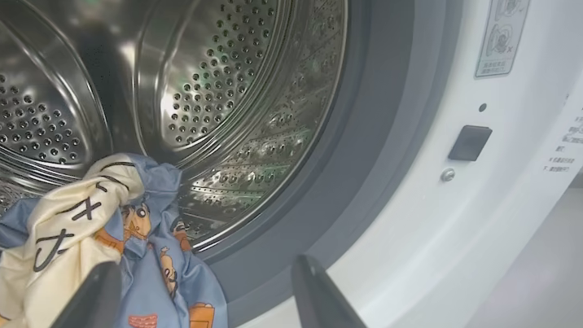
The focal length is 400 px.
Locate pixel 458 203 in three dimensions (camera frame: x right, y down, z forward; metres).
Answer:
(0.112, 0.029, 0.293)

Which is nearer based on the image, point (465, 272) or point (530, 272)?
point (465, 272)

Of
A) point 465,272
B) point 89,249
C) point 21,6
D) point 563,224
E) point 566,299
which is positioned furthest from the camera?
point 563,224

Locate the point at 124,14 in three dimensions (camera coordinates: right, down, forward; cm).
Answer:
(-19.2, -17.3, 45.6)

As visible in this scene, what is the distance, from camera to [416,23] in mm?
210

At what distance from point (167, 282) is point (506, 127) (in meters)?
0.24

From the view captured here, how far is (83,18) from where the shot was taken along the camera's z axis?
0.44 meters

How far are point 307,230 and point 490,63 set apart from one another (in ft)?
0.46

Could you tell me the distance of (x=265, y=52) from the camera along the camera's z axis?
1.877ft

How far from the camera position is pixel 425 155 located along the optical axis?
0.851ft

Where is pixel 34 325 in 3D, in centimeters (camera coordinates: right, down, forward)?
(-13.2, 8.2, 17.5)

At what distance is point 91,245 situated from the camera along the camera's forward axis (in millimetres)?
236

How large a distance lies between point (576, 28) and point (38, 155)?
1.832 ft

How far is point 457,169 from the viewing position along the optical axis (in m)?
0.28

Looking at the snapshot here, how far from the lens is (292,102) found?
53.8 cm

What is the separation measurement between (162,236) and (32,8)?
312 mm

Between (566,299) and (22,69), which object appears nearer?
(22,69)

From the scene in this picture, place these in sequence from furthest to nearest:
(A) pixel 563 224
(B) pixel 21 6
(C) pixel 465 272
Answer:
(A) pixel 563 224
(B) pixel 21 6
(C) pixel 465 272

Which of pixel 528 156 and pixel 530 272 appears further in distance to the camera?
pixel 530 272

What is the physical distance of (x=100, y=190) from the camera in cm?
26.1

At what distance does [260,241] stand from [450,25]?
0.18 meters

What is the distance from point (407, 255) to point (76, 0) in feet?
1.39

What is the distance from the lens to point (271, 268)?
266 mm
